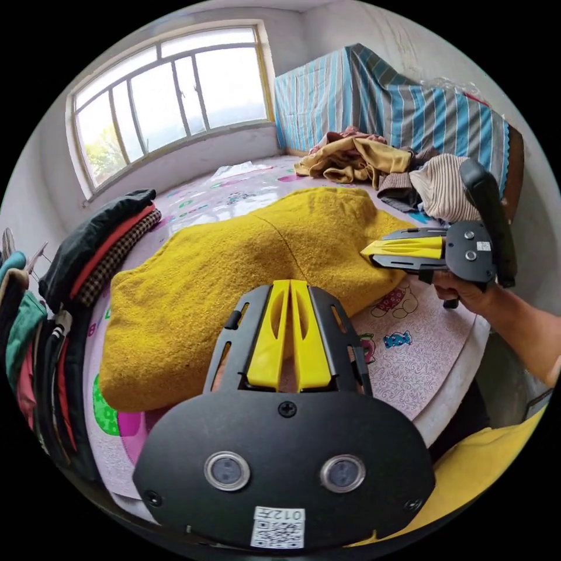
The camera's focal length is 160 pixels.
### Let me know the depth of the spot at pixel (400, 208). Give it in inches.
I'd say 17.3 inches.

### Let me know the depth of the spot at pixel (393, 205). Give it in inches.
I'd say 17.9 inches.

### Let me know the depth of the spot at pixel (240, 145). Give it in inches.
I'd say 57.0 inches.

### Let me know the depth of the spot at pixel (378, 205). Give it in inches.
I'd say 18.3 inches.

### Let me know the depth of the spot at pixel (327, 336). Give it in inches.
I'd say 3.1 inches.

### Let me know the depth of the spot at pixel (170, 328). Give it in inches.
I'd say 5.8 inches.

